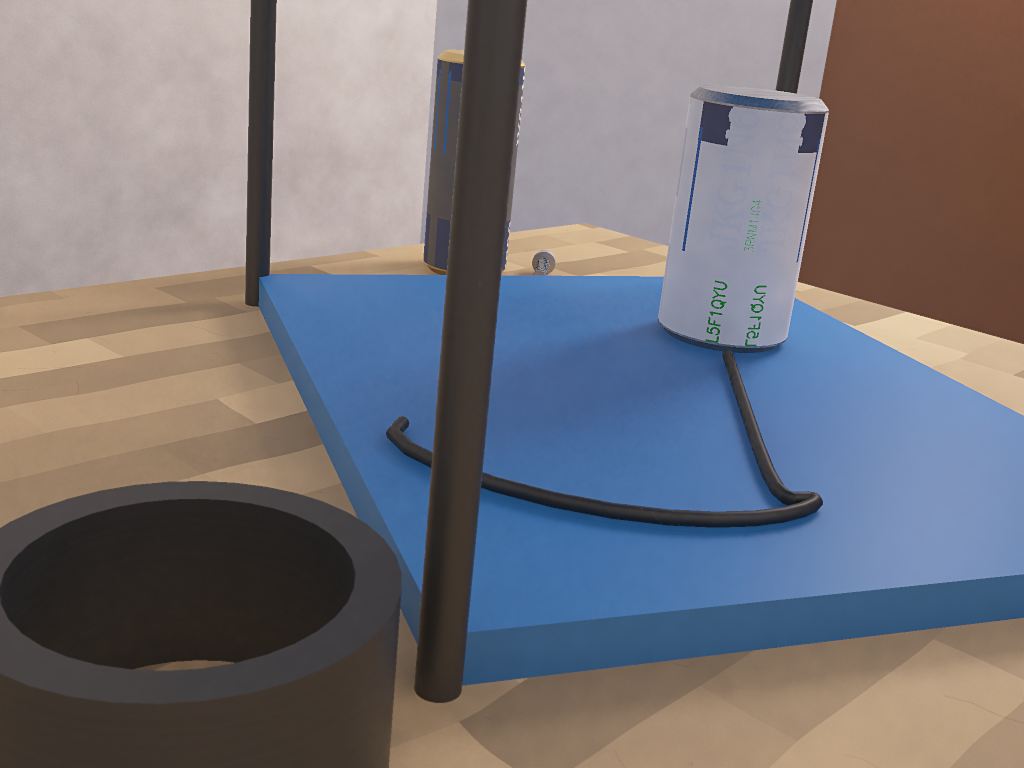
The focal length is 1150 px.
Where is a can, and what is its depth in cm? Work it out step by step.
Location: (741, 216)
Opposite edges: (723, 350), (761, 89)
Size in the image = √((761 - 723)² + (350 - 89)²) = 264 px
Physical size ≈ 12.4 cm
Distance = focal length × physical size / size in the image = 1150 × 12.4 / 264 = 54.0 cm
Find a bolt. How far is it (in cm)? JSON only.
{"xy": [543, 263], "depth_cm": 72.6}
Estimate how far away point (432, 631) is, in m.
0.29
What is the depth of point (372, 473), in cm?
39.2
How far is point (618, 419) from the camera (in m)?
0.46
